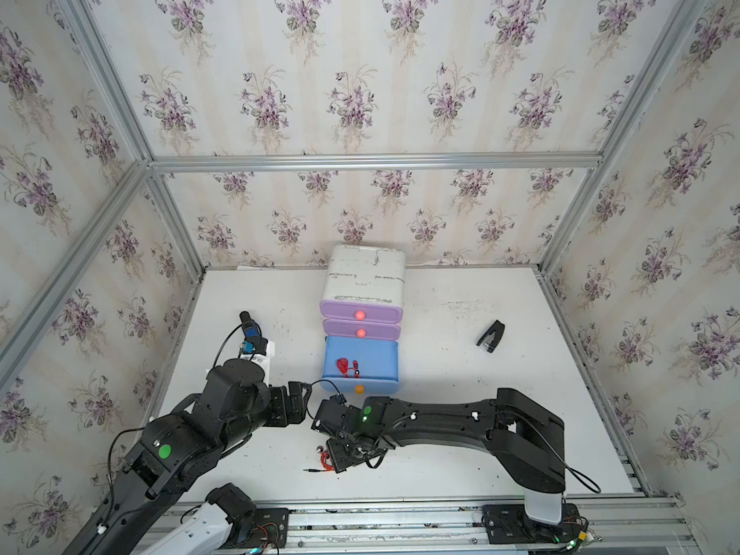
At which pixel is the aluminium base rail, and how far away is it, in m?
(630, 525), 0.765 m
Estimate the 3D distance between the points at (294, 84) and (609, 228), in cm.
89.5
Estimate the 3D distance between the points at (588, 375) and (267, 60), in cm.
114.1
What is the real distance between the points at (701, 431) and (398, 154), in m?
0.912
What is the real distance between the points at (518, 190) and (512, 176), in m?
0.058
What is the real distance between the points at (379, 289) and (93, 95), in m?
0.751
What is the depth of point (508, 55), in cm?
81.1
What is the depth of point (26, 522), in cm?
62.7
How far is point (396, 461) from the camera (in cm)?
84.0
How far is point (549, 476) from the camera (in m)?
0.454
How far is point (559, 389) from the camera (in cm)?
95.9
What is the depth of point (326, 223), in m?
1.142
